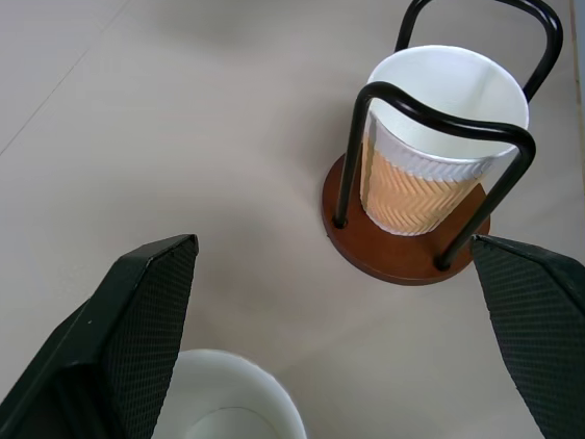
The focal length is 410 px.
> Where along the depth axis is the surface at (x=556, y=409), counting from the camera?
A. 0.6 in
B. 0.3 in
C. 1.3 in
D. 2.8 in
D
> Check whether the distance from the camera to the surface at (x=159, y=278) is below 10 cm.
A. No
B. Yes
B
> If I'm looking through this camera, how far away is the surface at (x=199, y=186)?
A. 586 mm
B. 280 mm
B
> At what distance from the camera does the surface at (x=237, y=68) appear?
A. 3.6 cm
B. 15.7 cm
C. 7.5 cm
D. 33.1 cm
D
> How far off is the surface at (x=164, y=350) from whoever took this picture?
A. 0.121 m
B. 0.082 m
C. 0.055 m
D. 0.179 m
B
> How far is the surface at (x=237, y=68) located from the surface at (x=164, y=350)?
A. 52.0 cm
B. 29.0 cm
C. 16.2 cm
B
